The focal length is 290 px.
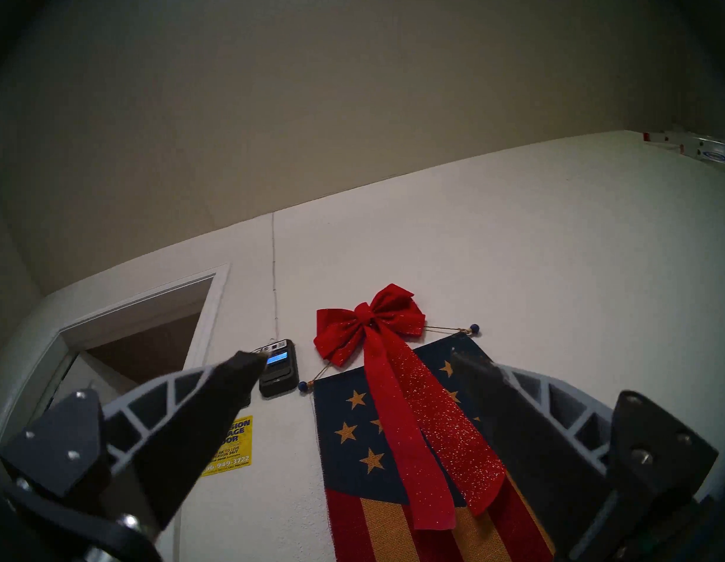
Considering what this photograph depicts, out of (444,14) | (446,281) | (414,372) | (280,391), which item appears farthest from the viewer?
(444,14)

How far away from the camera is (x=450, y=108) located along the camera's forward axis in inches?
65.91

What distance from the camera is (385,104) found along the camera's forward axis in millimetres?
1575

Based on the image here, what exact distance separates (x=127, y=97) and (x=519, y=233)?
1.902 meters

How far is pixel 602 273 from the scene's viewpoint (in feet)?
2.126

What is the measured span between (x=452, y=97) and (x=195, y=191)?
1.624 metres

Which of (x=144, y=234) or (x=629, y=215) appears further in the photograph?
(x=144, y=234)

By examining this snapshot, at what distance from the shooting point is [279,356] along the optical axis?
619mm

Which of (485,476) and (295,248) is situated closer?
(485,476)

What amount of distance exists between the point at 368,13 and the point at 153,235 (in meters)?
1.733

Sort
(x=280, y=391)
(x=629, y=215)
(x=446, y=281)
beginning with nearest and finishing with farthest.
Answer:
1. (x=280, y=391)
2. (x=446, y=281)
3. (x=629, y=215)

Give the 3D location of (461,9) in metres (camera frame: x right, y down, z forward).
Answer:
(0.582, -1.575, 1.380)

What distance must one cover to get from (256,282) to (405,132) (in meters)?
1.306

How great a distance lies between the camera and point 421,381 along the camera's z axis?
1.578 ft

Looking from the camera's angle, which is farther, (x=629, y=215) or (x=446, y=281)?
(x=629, y=215)

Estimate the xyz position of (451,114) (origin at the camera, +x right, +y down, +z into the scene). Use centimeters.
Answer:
(55.6, -103.3, 169.7)

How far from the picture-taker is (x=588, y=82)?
69.42 inches

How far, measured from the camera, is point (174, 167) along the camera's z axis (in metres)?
1.433

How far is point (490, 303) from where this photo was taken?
650 millimetres

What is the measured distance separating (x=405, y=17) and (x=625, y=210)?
1.459 metres

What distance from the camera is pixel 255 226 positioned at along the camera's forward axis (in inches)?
60.69

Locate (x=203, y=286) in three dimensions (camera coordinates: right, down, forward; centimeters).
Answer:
(-63.2, 2.0, 109.2)

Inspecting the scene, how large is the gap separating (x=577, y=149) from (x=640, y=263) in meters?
1.457
